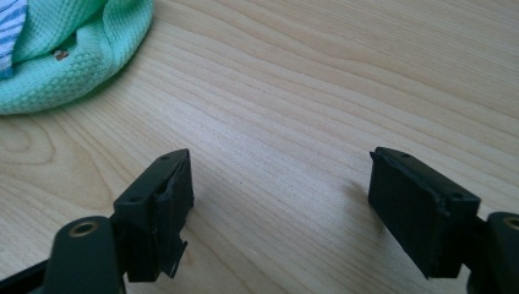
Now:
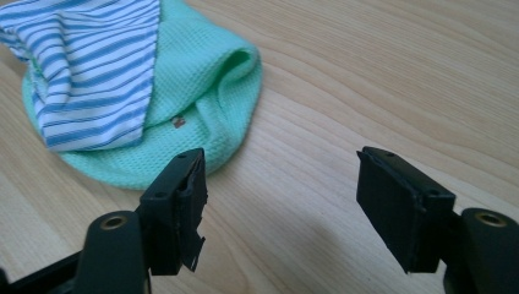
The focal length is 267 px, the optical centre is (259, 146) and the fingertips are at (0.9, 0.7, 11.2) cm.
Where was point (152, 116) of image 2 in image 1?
[27, 47]
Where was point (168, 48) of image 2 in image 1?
out of view
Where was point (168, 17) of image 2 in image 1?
out of view
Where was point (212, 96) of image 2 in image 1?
[97, 26]
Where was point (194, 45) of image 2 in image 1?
out of view
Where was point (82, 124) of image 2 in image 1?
out of view
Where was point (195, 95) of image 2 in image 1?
[76, 23]
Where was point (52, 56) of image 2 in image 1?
out of view
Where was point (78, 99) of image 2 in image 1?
out of view
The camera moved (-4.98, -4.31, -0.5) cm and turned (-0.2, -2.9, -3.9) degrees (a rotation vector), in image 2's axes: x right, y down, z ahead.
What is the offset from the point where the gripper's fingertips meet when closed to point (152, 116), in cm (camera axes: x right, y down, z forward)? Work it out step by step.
Same point in image 1: (27, 47)
Lens distortion: small
Without the rotation = (27, 47) rotated by (0.2, 2.9, 3.9) degrees = (56, 35)
Disparity in x = 56 − 152 = -96 px
Pixels from centre = 56 − 259 = -203 px
Depth = (focal length × move right − pixels from centre × move ahead) / disparity = (267 × (-4.98) − (-203) × (-0.5)) / (-96) = (-1329.66 − 101.5) / (-96) = -1431.16 / (-96) = 14.9 cm
Right of the camera = (x − centre x) × depth / focal length = (152 − 259) × 14.9 / 267 = -6.0 cm
Down from the camera = (y − centre y) × depth / focal length = (116 − 146) × 14.9 / 267 = -1.7 cm
Offset = (right, down, depth) − fingertips = (-6.0, -1.7, 14.9) − (0.9, 0.7, 11.2) = (-6.9, -2.4, 3.7) cm
Between the fingers? no
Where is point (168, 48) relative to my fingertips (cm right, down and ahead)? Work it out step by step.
Same point in image 1: out of view, so can't triangulate
Estimated depth ≈ 15.4 cm
Right of the camera = (x − centre x) × depth / focal length = (168 − 259) × 15.4 / 267 = -5.2 cm
Down from the camera = (y − centre y) × depth / focal length = (48 − 146) × 15.4 / 267 = -5.7 cm
Offset = (right, down, depth) − fingertips = (-5.2, -5.7, 15.4) − (0.9, 0.7, 11.2) = (-6.1, -6.4, 4.2) cm
Between the fingers? no
